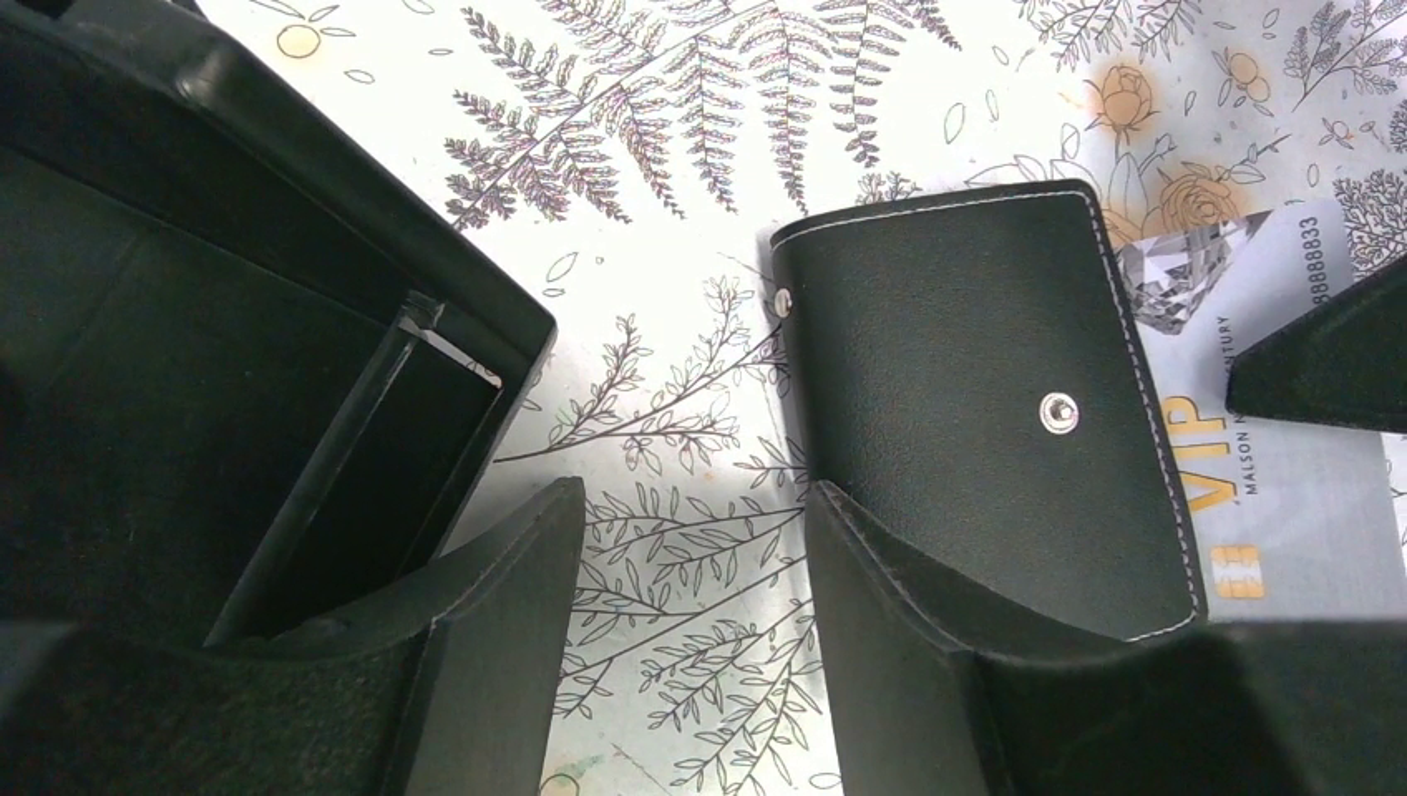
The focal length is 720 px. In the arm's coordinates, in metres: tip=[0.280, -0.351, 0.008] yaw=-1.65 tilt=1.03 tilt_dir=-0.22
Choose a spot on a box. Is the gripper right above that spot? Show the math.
Box: at (199, 382)
Spot straight below the gripper: (688, 496)
Error right in the picture ≈ -0.098 m
Error up in the picture ≈ 0.022 m
Picture right, in the arm's axes = (cos(yaw), sin(yaw)) = (cos(-1.65), sin(-1.65)) = (-0.079, -0.997)
Picture up, in the arm's axes = (-sin(yaw), cos(yaw)) = (0.997, -0.079)
Move = error right × picture right + error up × picture up = -0.098 × (-0.079, -0.997) + 0.022 × (0.997, -0.079) = (0.030, 0.096) m
New position = tip + move = (0.280, -0.351) + (0.030, 0.096) = (0.310, -0.255) m
Length of the move = √(0.030² + 0.096²) = 0.101 m
Lined up (within 0.02 m)? 0.101 ≥ 0.02, so no
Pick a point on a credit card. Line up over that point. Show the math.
Credit card: at (1286, 499)
Spot straight below the gripper: (688, 496)
Error right in the picture ≈ 0.121 m
Error up in the picture ≈ -0.001 m
Picture right, in the arm's axes = (cos(yaw), sin(yaw)) = (cos(-1.65), sin(-1.65)) = (-0.079, -0.997)
Picture up, in the arm's axes = (-sin(yaw), cos(yaw)) = (0.997, -0.079)
Move = error right × picture right + error up × picture up = 0.121 × (-0.079, -0.997) + (-0.001) × (0.997, -0.079) = (-0.011, -0.121) m
New position = tip + move = (0.280, -0.351) + (-0.011, -0.121) = (0.269, -0.472) m
Length of the move = √((-0.011)² + (-0.121)²) = 0.121 m
Lined up before the move (within 0.02 m)? 0.121 ≥ 0.02, so no
